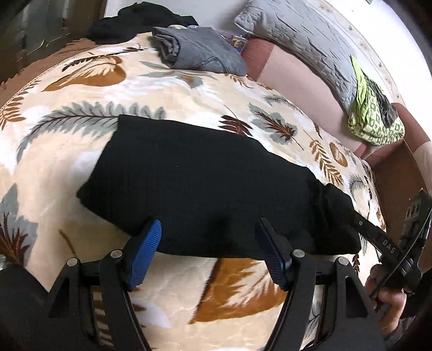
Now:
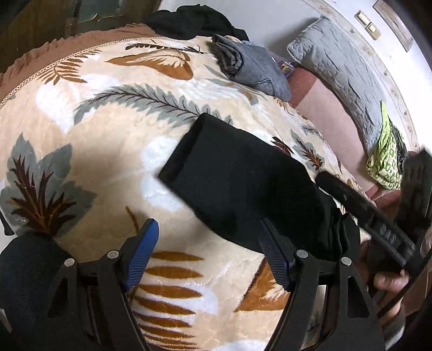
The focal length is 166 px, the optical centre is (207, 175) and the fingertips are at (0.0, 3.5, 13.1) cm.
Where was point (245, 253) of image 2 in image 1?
[189, 260]
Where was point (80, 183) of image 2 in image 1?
[26, 216]
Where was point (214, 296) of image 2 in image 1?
[160, 309]
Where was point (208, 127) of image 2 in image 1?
[124, 129]
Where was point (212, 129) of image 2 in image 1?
[129, 130]
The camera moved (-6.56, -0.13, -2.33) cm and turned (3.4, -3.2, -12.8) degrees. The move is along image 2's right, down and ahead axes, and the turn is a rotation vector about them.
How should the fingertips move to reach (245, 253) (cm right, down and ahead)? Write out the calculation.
Match in image 1: (189, 260)
Lens distortion: too large to triangulate
Estimated depth ≈ 15.4 cm
Right of the camera ≈ 3.9 cm
Down from the camera ≈ 8.0 cm
From the fingertips = (right, down, depth) - fingertips = (3.9, 8.0, 15.4) - (0.0, 3.5, 13.1) = (3.9, 4.5, 2.3) cm
Between the fingers? no
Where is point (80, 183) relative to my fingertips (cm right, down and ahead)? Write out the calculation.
Match in image 1: (26, 216)
Lens distortion: too large to triangulate
Estimated depth ≈ 11.5 cm
Right of the camera ≈ -11.3 cm
Down from the camera ≈ 0.7 cm
From the fingertips = (right, down, depth) - fingertips = (-11.3, 0.7, 11.5) - (0.0, 3.5, 13.1) = (-11.3, -2.8, -1.6) cm
Between the fingers? no
